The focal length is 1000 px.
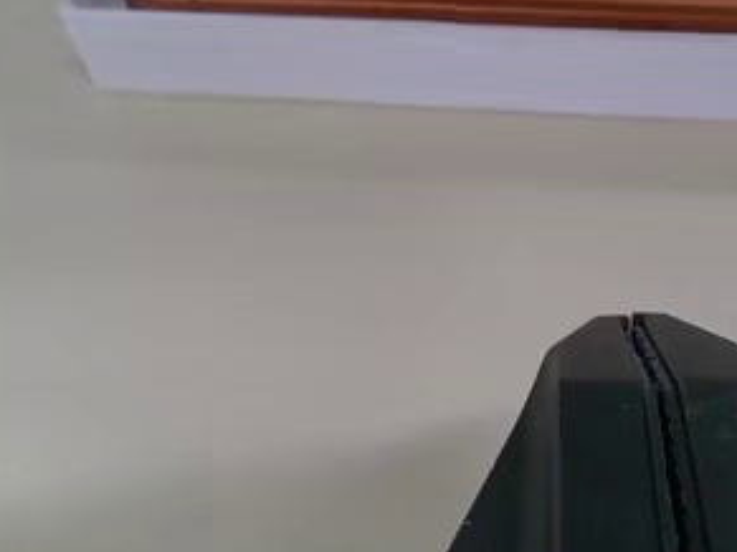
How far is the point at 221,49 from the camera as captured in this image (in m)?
0.188

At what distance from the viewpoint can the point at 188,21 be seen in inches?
7.37

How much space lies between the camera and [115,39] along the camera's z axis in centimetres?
19.2

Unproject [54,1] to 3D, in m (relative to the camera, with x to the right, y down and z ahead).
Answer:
(-0.065, -0.058, 0.222)

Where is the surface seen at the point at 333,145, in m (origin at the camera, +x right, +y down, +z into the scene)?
(-0.006, -0.023, 0.182)

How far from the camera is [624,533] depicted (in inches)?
2.46

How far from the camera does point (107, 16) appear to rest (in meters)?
0.190

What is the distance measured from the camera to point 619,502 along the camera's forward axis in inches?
2.54

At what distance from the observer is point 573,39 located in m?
0.171

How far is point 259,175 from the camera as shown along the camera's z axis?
0.590ft

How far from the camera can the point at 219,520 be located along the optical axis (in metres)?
0.141

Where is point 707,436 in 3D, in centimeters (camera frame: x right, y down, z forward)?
(2.4, 1.1, 6.8)
